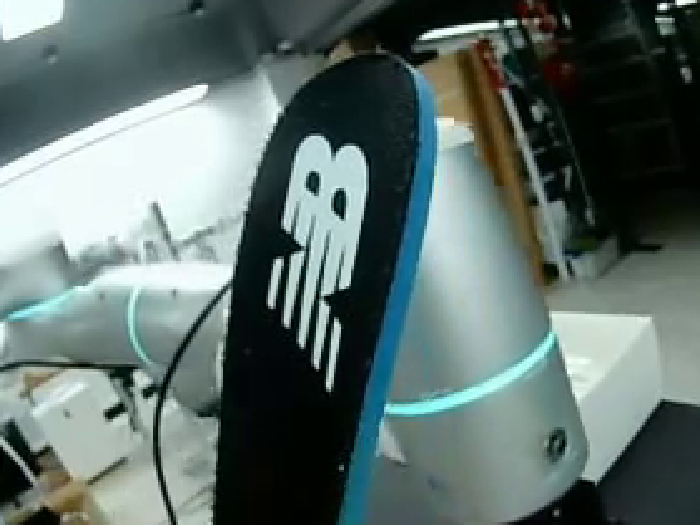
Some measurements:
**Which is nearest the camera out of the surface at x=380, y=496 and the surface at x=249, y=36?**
surface at x=380, y=496

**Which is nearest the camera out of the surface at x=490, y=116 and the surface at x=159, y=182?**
surface at x=490, y=116

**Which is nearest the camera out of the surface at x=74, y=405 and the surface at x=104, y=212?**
surface at x=74, y=405

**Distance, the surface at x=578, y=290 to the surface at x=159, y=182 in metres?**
3.62

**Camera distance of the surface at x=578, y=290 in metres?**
3.32

